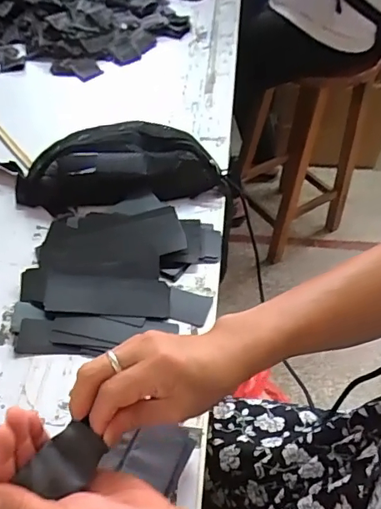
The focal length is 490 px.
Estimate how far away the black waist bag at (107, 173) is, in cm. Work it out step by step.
Endpoints: (15, 189), (217, 164)
Actual size ≈ 29.9 cm
Size in the image = sqrt((217 - 15)^2 + (189 - 164)^2) = 204 px
Depth = focal length * actual size / size in the image = 490 * 29.9 / 204 = 71.8 cm
